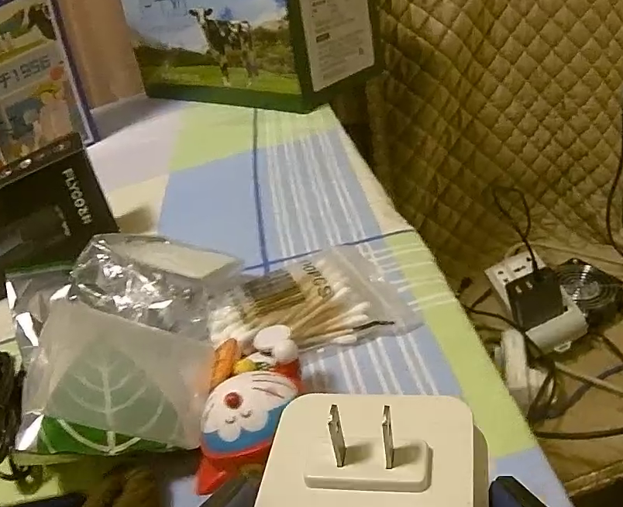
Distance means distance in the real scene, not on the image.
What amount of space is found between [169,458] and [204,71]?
466 millimetres

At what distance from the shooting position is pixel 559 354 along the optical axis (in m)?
0.650

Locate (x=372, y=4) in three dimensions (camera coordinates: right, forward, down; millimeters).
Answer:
(57, 564, -261)

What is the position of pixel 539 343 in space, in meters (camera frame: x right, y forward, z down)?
(0.264, 0.632, 0.100)

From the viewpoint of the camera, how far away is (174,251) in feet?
1.002

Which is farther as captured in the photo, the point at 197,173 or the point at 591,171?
the point at 591,171

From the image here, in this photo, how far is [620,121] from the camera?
76.2 centimetres

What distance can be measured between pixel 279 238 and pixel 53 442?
0.200 m

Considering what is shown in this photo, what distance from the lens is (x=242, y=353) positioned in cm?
24.6

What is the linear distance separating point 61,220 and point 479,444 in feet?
1.137

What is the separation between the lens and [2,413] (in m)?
0.263

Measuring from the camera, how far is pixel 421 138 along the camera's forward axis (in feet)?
2.406

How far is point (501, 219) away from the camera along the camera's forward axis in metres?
0.813

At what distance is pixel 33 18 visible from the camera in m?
0.515

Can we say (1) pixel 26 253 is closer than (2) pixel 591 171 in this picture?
Yes

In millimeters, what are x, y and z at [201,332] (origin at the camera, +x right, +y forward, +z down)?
(-55, 284, 38)

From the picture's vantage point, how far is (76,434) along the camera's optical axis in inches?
8.68

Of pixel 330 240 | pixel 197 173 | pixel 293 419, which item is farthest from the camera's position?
pixel 197 173

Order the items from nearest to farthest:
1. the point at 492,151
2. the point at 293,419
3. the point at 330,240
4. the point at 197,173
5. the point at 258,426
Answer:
the point at 293,419
the point at 258,426
the point at 330,240
the point at 197,173
the point at 492,151

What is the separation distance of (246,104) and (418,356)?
400 millimetres

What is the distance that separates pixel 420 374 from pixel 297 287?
73 millimetres

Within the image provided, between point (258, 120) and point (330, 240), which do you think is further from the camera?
point (258, 120)

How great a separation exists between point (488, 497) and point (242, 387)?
0.370 ft
